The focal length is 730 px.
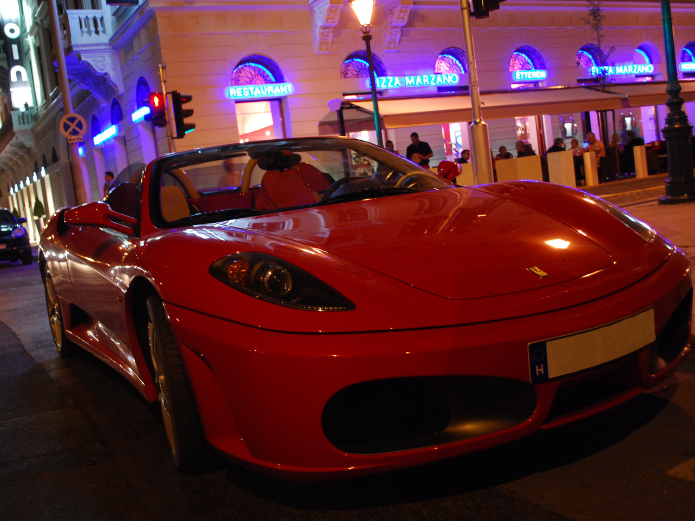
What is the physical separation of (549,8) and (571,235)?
23799 millimetres

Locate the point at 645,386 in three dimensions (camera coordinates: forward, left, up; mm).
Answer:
(2261, -914, -388)

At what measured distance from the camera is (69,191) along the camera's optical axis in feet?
95.1

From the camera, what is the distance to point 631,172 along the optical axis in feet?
61.7

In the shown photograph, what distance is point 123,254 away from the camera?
9.87ft

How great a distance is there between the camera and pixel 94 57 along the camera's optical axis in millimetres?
20019

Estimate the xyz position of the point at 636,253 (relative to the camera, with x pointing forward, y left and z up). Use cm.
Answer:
(241, -95, 2)

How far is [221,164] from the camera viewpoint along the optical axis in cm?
368

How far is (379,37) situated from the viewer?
67.8 feet

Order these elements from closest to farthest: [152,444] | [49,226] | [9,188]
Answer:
[152,444], [49,226], [9,188]

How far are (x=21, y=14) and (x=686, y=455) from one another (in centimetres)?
3933

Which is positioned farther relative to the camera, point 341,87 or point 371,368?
point 341,87

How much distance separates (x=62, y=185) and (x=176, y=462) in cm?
3193

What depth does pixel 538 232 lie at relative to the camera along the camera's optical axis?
2.48 metres

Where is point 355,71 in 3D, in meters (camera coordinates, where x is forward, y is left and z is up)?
(20.60, -0.22, 5.37)

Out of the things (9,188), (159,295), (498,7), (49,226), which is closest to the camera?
(159,295)

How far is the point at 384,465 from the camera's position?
1.96 metres

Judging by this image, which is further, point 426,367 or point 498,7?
point 498,7

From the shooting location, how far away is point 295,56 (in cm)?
1932

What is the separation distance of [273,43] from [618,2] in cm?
1353

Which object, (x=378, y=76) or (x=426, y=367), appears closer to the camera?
(x=426, y=367)

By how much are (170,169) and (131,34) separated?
56.4 feet

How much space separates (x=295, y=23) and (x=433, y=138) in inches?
210
